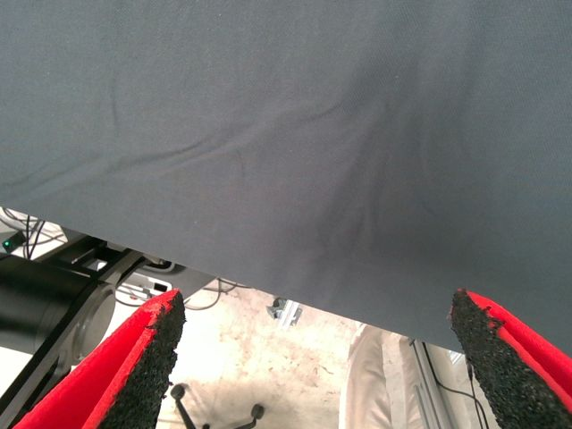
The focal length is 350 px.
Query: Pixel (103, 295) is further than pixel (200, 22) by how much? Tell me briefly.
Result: Estimated 13.3in.
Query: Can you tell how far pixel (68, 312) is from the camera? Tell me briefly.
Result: Roughly 17.7in.
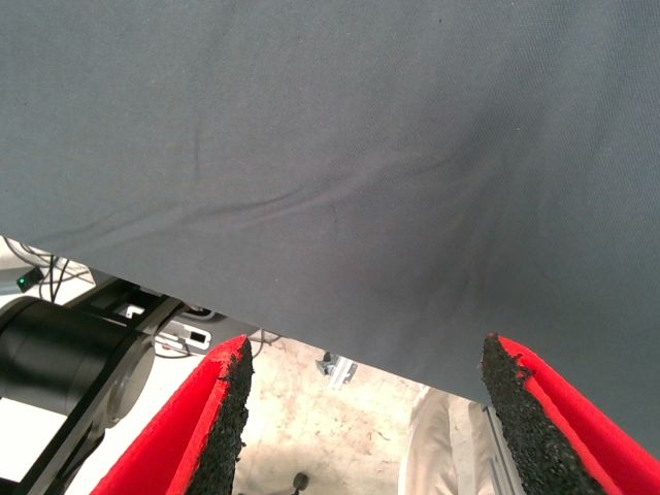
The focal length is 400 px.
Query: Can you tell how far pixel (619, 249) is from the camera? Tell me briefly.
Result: Roughly 8.0in.
